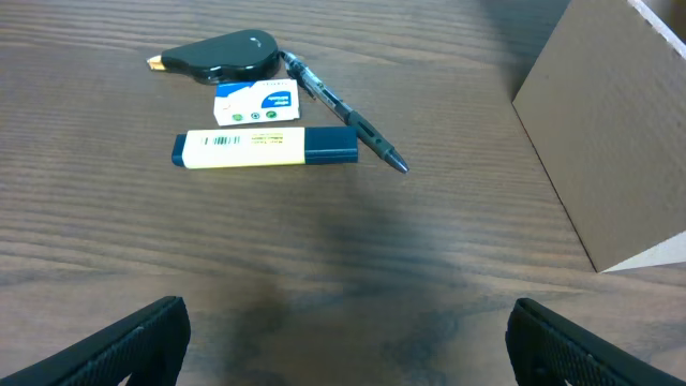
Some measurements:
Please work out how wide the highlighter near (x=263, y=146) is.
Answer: 2.5 cm
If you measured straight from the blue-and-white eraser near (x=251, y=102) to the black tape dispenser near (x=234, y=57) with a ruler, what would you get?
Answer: 4.8 cm
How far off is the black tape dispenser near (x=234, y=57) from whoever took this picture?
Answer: 25.3 cm
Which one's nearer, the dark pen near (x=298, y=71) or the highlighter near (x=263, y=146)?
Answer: the highlighter
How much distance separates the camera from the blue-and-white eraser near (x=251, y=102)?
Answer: 23.3 cm
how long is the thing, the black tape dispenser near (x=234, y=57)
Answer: 10.0 cm
